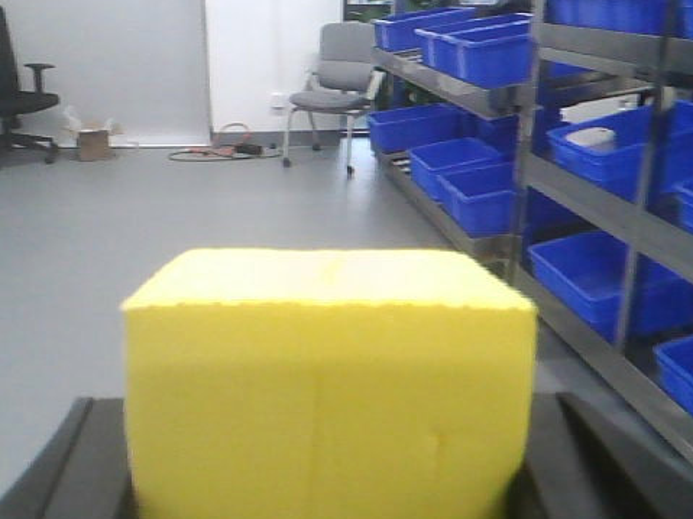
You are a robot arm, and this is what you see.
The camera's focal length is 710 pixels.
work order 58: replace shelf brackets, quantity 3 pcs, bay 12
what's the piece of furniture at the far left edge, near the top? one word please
chair
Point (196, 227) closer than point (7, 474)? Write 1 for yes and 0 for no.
0
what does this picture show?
it shows a yellow block up close in a room with a grey floor, shelves of blue bins on the right and chairs at the back.
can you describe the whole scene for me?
a yellow block is right up close to the camera, with a dark gripper just visible on either side of it. behind it is a smooth grey floor, with metal shelves full of blue bins along the right. at the back there are a couple of chairs, a small cardboard box and some cable near a pale wall.
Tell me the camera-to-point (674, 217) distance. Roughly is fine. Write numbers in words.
One hundred seventy-three centimetres
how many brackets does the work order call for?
3 pcs
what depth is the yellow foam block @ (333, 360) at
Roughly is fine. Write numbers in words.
Eight centimetres
